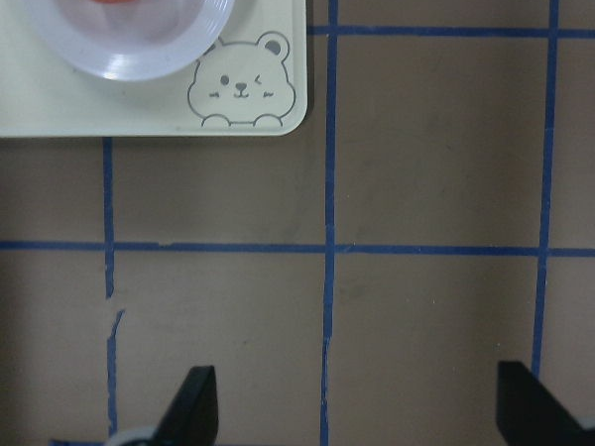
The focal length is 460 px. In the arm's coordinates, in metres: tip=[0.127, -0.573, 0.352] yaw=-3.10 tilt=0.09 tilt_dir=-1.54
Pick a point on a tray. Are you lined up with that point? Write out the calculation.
Tray: at (256, 59)
Going straight down, the gripper lands at: (331, 254)
Error right in the image ≈ -0.076 m
Error up in the image ≈ 0.210 m
Image right, in the arm's axes = (cos(yaw), sin(yaw)) = (cos(-3.10), sin(-3.10)) = (-0.999, -0.042)
Image up, in the arm's axes = (-sin(yaw), cos(yaw)) = (0.042, -0.999)
Move = error right × image right + error up × image up = -0.076 × (-0.999, -0.042) + 0.210 × (0.042, -0.999) = (0.085, -0.207) m
Goal = tip + move = (0.127, -0.573) + (0.085, -0.207) = (0.212, -0.780) m
Distance to move = √(0.085² + (-0.207)²) = 0.224 m
Lined up (within 0.02 m)? 0.224 ≥ 0.02, so no
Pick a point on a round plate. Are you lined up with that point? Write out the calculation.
Round plate: at (144, 39)
Going straight down, the gripper lands at: (331, 254)
Error right in the image ≈ -0.193 m
Error up in the image ≈ 0.233 m
Image right, in the arm's axes = (cos(yaw), sin(yaw)) = (cos(-3.10), sin(-3.10)) = (-0.999, -0.042)
Image up, in the arm's axes = (-sin(yaw), cos(yaw)) = (0.042, -0.999)
Move = error right × image right + error up × image up = -0.193 × (-0.999, -0.042) + 0.233 × (0.042, -0.999) = (0.203, -0.225) m
Goal = tip + move = (0.127, -0.573) + (0.203, -0.225) = (0.330, -0.798) m
Distance to move = √(0.203² + (-0.225)²) = 0.303 m
Lined up (within 0.02 m)? 0.303 ≥ 0.02, so no
